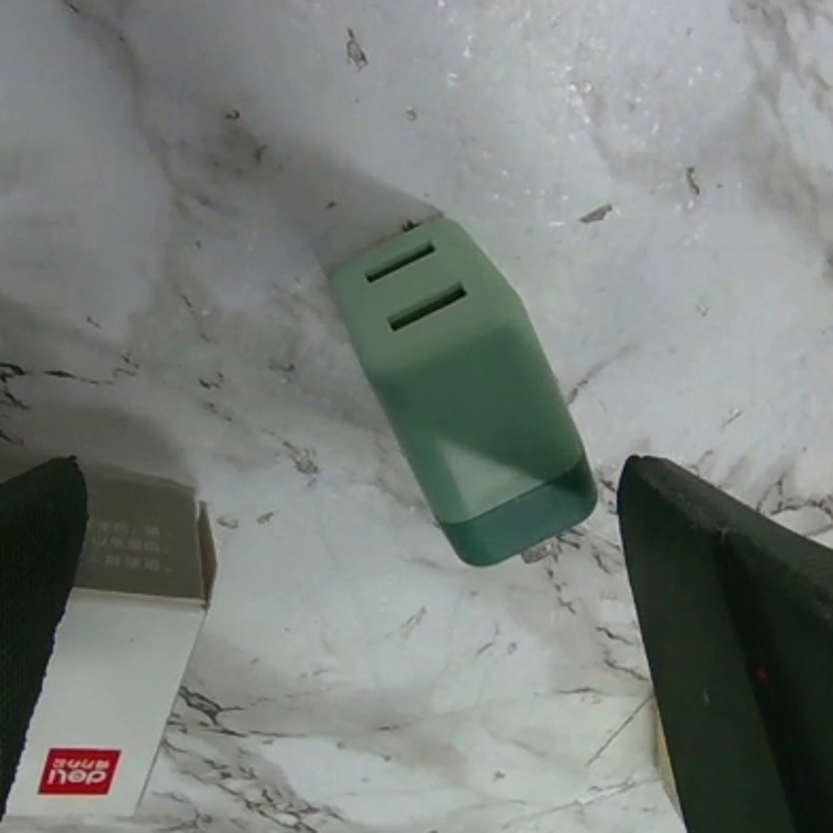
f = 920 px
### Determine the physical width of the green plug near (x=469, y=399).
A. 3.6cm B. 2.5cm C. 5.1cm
B

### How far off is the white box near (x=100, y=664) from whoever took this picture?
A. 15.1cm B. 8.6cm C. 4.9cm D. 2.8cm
A

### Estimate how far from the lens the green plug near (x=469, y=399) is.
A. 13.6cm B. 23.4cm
A

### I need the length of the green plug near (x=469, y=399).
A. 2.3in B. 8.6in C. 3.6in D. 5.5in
A

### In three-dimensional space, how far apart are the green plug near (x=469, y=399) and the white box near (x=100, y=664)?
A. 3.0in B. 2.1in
A

